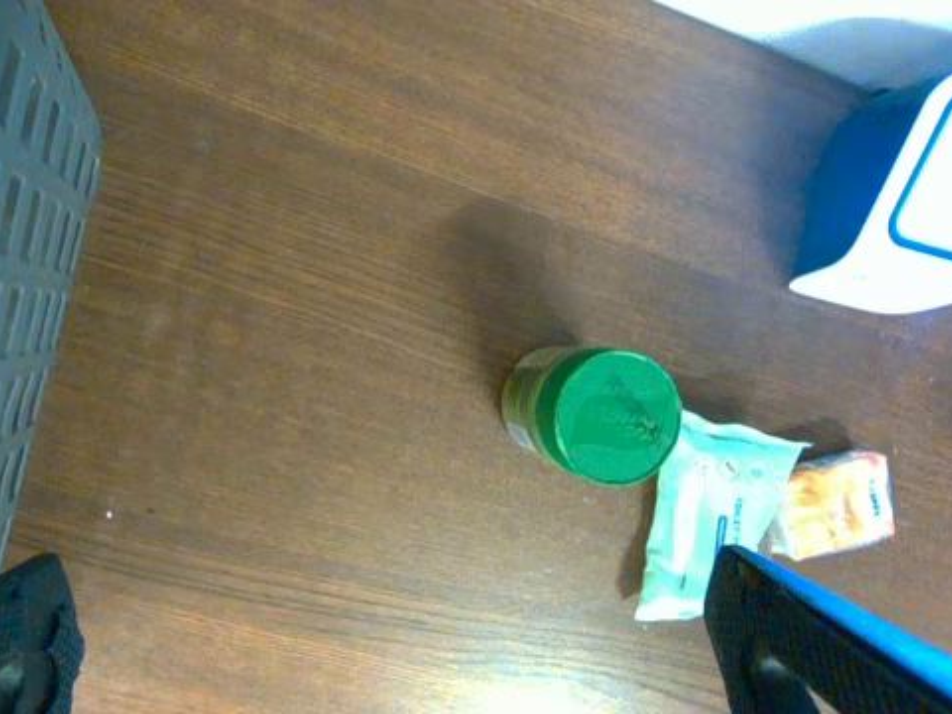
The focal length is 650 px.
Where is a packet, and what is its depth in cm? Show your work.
Pixel: (724, 473)
Endpoints: (667, 619), (746, 426)
Size in pixels = sqrt((746 - 667)^2 + (619 - 426)^2) = 209 px
Physical size: about 12.9 cm
Depth = focal length * physical size / size in pixels = 650 * 12.9 / 209 = 40.1 cm
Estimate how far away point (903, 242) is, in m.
0.35
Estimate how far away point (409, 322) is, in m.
0.38
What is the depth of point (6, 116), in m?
0.20
